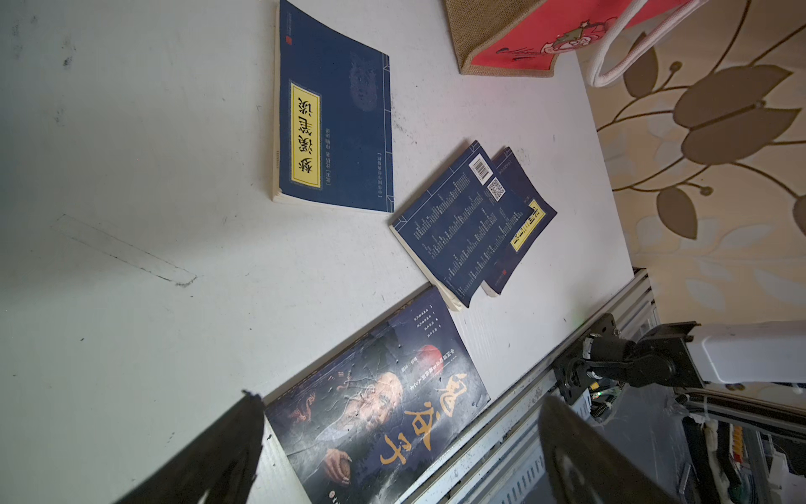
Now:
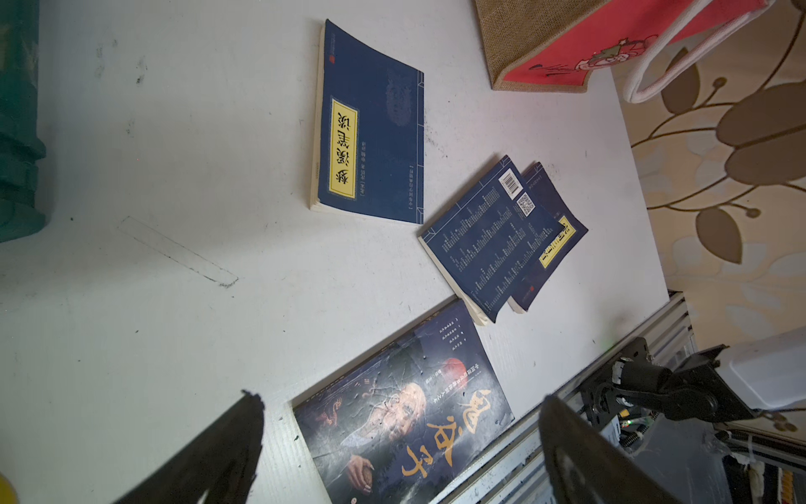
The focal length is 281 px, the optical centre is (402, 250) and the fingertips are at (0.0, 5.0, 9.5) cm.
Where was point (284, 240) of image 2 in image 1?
[245, 234]
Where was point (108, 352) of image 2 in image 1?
[51, 364]
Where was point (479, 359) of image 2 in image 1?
[454, 344]
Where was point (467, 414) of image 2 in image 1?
[443, 398]
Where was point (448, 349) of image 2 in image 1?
[424, 336]
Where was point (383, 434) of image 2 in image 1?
[360, 426]
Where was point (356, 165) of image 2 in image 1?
[320, 153]
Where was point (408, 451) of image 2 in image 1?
[386, 440]
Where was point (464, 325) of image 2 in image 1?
[438, 311]
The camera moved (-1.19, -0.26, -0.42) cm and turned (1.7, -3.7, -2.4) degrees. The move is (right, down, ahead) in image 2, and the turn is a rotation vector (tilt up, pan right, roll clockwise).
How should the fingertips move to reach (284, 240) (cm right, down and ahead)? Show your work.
In image 1: (245, 234)
Lens distortion: small
With the camera's turn undone = (245, 234) rotated by (-1.7, 3.7, 2.4) degrees = (269, 237)
Shift in x = 269 - 284 = -15 px
Pixels from centre = 269 - 402 = -133 px
Depth = (focal length · move right - pixels from centre · move ahead) / shift = (281 · (-1.19) - (-133) · (-0.42)) / (-15) = (-334.39 - 55.86) / (-15) = -390.25 / (-15) = 26.0 cm
Right of the camera = (x - centre x) · depth / focal length = (284 - 402) · 26.0 / 281 = -10.9 cm
Down from the camera = (y - centre y) · depth / focal length = (240 - 250) · 26.0 / 281 = -0.9 cm
Offset = (right, down, depth) - fingertips = (-10.9, -0.9, 26.0) - (0.0, 5.0, 9.5) = (-10.9, -5.9, 16.5) cm
Between the fingers? no
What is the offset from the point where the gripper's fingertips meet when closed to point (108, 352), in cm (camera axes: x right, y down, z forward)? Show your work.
In image 1: (51, 364)
Lens distortion: small
With the camera's turn undone = (51, 364) rotated by (-1.7, 3.7, 2.4) degrees = (86, 351)
Shift in x = 86 - 108 = -22 px
Pixels from centre = 86 - 402 = -316 px
Depth = (focal length · move right - pixels from centre · move ahead) / shift = (281 · (-1.19) - (-316) · (-0.42)) / (-22) = (-334.39 - 132.72) / (-22) = -467.11 / (-22) = 21.2 cm
Right of the camera ≈ -22.2 cm
Down from the camera ≈ 7.2 cm
Offset = (right, down, depth) - fingertips = (-22.2, 7.2, 21.2) - (0.0, 5.0, 9.5) = (-22.2, 2.2, 11.7) cm
Between the fingers? no
